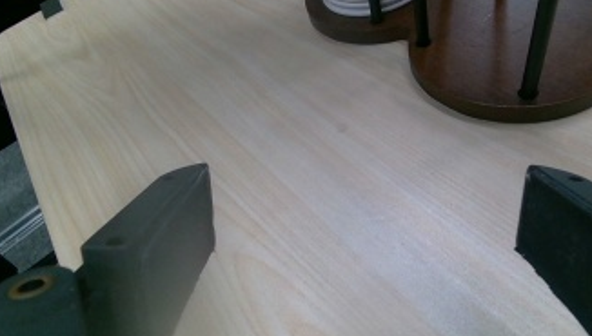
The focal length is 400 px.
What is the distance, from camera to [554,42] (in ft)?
0.589

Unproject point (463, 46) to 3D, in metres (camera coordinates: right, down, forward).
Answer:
(0.088, -0.064, 0.197)

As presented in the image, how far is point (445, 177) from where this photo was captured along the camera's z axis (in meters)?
0.167

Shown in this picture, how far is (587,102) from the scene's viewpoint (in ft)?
0.529

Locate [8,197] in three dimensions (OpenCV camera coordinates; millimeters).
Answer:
(-967, 97, 1414)

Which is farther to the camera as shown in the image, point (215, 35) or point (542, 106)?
point (215, 35)

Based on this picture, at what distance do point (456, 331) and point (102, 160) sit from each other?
21.7cm

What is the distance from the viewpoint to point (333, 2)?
24.1cm

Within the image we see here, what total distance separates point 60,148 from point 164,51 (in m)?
0.101

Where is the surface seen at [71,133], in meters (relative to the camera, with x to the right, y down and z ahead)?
(-0.150, -0.024, 0.278)

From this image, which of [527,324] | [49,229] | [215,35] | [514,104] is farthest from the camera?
[215,35]

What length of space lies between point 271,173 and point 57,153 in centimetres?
15.9

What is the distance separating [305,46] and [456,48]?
99 millimetres

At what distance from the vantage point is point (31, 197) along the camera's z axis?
4.510 ft

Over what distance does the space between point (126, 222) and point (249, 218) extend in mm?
115

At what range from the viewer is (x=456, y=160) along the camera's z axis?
170mm

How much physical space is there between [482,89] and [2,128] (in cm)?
156.2

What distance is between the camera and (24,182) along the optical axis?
143.1cm

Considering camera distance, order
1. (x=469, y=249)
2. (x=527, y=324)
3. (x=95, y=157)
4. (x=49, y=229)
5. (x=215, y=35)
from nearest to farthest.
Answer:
(x=527, y=324)
(x=469, y=249)
(x=49, y=229)
(x=95, y=157)
(x=215, y=35)

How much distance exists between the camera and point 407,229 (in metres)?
0.159

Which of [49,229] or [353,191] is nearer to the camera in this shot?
[353,191]

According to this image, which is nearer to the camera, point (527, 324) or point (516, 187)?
point (527, 324)

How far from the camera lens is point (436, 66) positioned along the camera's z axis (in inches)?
7.70
